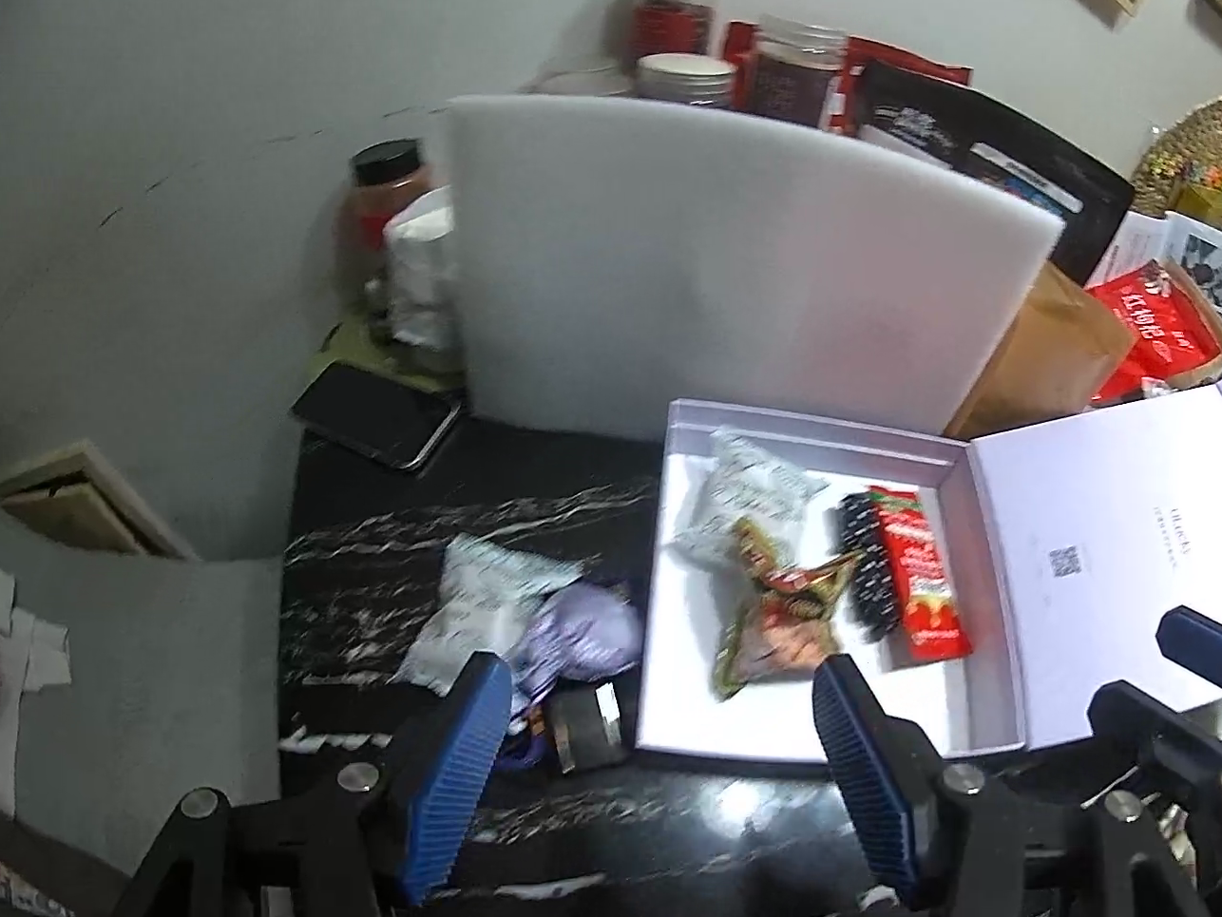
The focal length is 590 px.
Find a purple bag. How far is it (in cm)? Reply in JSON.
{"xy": [581, 635], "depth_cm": 29.8}
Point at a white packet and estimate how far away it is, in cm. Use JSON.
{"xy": [747, 487], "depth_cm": 36.2}
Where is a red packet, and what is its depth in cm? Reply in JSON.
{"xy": [923, 582], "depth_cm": 36.3}
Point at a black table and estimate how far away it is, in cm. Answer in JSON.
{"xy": [671, 915], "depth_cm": 26.3}
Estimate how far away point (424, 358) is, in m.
0.43
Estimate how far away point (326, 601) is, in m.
0.34
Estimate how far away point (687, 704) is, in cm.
33.0
